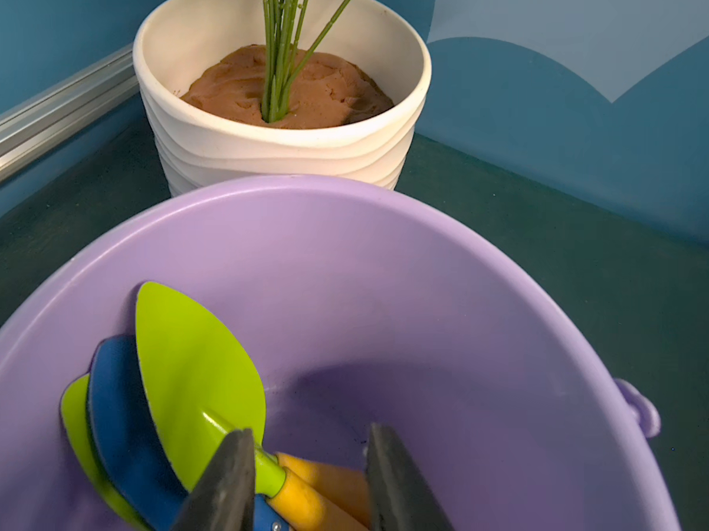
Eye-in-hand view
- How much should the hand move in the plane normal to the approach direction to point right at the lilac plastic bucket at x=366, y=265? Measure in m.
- right 0.027 meters and down 0.025 meters
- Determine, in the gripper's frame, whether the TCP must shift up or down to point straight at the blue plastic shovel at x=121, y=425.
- down
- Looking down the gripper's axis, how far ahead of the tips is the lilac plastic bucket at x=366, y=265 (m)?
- roughly 0.102 meters
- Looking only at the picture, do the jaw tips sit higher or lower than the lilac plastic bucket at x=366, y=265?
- lower
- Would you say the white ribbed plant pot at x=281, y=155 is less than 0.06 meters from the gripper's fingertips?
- no
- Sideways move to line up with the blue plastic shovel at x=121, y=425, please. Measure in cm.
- left 7.1 centimeters
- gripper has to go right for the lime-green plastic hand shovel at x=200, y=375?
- no
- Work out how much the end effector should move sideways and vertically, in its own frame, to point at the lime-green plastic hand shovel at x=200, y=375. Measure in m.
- left 0.047 meters and down 0.044 meters
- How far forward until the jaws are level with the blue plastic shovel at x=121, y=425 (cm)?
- roughly 3.5 centimeters
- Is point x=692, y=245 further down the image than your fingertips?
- no
